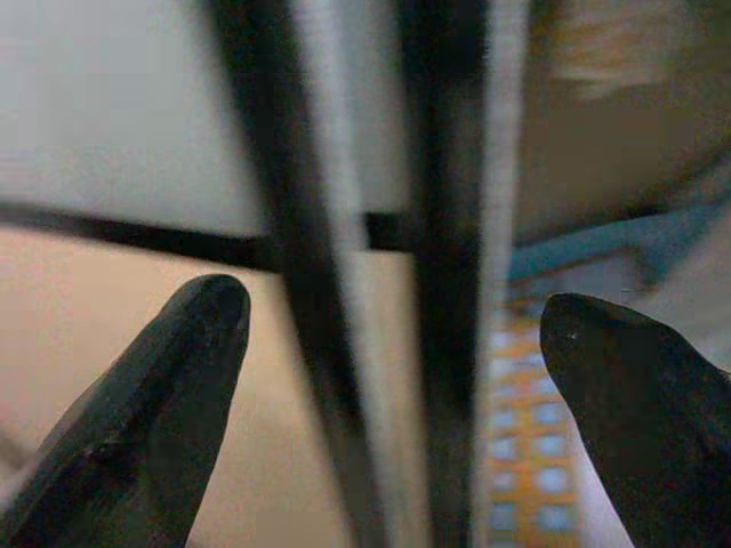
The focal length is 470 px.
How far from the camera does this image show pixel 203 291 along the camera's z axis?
8.5cm

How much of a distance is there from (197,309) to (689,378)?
2.93 inches

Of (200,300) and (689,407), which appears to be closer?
(689,407)

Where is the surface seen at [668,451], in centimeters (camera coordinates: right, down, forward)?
(4.0, 2.4, 6.2)

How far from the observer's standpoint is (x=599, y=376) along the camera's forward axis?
7.9cm

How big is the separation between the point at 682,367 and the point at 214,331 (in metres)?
0.070

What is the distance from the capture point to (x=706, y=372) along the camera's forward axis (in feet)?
0.212

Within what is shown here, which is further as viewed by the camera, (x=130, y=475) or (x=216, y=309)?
(x=216, y=309)

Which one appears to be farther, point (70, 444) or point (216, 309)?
point (216, 309)

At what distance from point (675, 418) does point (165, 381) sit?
6.8 cm

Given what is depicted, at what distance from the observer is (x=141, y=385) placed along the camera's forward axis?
62 mm

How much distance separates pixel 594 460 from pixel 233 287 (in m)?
0.075

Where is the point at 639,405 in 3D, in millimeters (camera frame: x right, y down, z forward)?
(40, 19, 68)

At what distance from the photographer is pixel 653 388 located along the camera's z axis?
0.064 m

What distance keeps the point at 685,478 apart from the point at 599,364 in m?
0.022

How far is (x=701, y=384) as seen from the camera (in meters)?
0.062

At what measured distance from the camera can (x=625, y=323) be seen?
77 mm

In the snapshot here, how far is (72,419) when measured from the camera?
2.30 inches

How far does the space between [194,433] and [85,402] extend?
0.055 ft

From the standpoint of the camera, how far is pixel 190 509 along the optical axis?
7.1cm

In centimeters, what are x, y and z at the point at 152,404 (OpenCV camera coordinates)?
(-2.8, 1.7, 6.1)
